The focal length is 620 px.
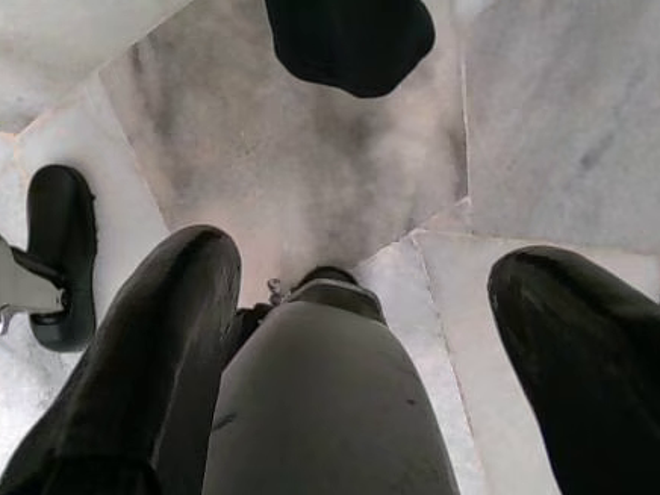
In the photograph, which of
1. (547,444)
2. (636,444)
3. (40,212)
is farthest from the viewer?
(40,212)

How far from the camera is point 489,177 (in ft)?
2.001

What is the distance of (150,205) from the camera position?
61.8 cm

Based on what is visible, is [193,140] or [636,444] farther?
[193,140]

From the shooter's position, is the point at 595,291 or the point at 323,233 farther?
the point at 323,233

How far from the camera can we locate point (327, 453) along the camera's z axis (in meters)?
0.124

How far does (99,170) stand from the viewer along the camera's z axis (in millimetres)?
616

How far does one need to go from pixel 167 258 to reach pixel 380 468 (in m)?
0.070

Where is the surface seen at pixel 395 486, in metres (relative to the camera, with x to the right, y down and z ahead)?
(0.013, 0.049, 0.125)

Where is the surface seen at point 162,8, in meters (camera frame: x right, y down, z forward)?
(-0.163, -0.233, 0.600)

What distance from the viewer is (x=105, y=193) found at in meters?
0.618

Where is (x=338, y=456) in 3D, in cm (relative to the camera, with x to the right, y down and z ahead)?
(0.2, 4.2, 12.4)

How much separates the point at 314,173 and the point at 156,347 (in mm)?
554

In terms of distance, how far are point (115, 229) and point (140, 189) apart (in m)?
0.048

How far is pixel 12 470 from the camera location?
0.190 ft

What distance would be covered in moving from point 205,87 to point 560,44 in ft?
1.108

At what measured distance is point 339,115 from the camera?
0.608m

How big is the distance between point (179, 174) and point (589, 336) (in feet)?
1.883

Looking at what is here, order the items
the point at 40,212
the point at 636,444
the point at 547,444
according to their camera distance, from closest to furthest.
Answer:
the point at 636,444 → the point at 547,444 → the point at 40,212

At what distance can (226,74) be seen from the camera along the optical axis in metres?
0.605

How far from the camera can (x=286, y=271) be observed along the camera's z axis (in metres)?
0.621

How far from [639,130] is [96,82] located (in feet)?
1.719
